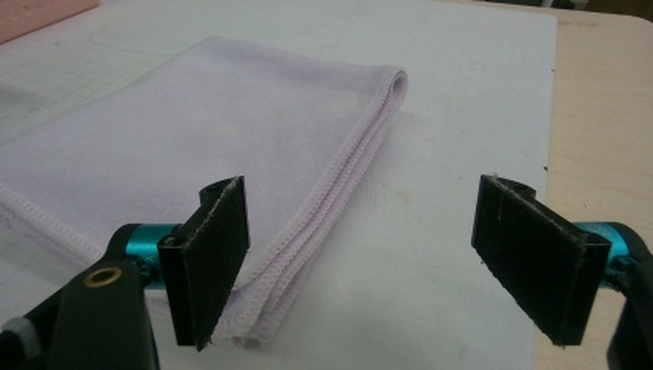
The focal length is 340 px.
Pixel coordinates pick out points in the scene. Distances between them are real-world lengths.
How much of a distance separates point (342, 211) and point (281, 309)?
62mm

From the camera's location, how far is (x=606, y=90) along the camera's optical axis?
0.26 m

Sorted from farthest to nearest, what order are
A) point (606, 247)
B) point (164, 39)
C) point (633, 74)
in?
1. point (164, 39)
2. point (633, 74)
3. point (606, 247)

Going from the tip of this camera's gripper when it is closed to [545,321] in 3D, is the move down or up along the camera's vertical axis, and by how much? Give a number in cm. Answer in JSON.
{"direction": "down", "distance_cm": 2.4}

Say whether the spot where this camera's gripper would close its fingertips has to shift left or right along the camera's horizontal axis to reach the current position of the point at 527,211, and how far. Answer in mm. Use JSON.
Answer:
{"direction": "right", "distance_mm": 38}

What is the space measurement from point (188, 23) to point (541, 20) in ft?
1.26

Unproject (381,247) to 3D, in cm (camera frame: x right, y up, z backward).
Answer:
(2.8, -3.2, -17.0)

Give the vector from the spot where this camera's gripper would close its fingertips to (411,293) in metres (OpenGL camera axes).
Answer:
(0.030, -0.043, -0.040)

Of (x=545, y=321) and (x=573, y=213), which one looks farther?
(x=573, y=213)

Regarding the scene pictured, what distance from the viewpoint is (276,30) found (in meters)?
0.36

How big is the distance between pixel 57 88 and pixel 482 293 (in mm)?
374

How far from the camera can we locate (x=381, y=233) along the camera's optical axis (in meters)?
0.18

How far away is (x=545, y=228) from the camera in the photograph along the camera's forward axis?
0.07 m

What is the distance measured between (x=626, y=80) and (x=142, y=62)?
1.405 ft

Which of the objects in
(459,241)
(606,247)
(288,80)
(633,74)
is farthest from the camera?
(633,74)

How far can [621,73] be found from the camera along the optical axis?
0.28 metres

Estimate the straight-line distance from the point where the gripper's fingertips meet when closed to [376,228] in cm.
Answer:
7.0

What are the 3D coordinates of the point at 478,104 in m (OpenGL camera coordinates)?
(0.113, 0.060, -0.249)

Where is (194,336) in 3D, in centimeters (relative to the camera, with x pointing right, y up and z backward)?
(-2.6, -3.0, -6.5)

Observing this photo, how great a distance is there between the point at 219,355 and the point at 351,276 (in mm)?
66

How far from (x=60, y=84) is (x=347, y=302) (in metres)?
0.33

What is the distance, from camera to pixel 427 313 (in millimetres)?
146

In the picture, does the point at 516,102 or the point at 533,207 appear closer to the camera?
the point at 533,207

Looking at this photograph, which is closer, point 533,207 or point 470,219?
point 533,207

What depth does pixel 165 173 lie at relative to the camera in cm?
16.6

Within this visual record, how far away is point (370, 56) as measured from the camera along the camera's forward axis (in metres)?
0.31

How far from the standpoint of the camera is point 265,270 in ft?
0.45
